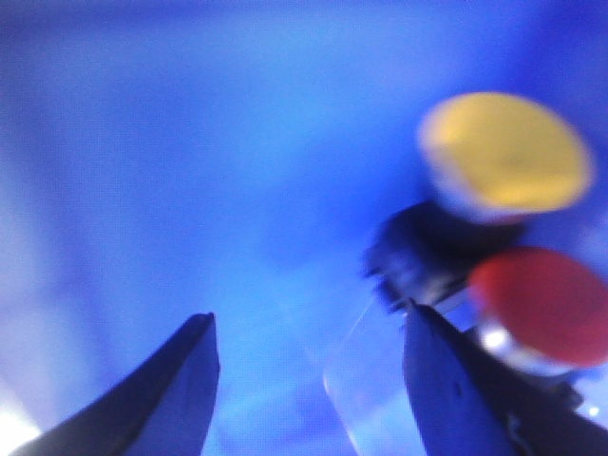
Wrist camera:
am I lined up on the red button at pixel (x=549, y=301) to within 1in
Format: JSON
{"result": false}
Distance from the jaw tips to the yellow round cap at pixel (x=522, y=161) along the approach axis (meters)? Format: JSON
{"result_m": 0.033}
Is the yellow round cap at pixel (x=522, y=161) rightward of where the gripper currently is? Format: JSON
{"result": true}
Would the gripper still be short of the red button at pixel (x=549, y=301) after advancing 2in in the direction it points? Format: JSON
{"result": false}
